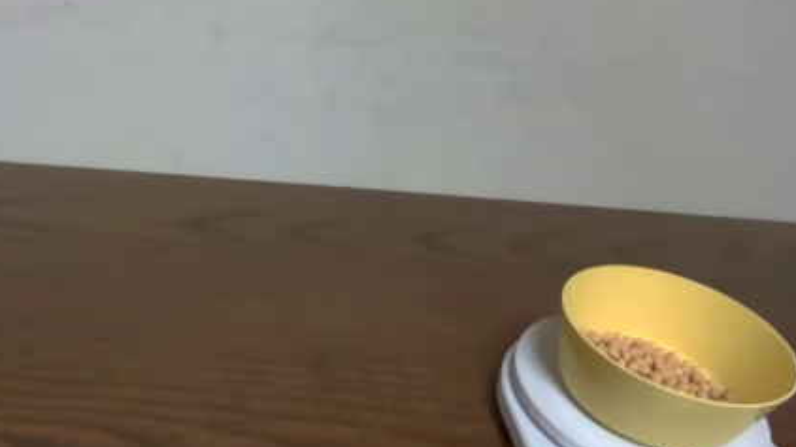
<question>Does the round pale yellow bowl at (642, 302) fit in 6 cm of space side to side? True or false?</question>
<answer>false</answer>
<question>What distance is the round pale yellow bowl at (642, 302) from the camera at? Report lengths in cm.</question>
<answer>37 cm</answer>
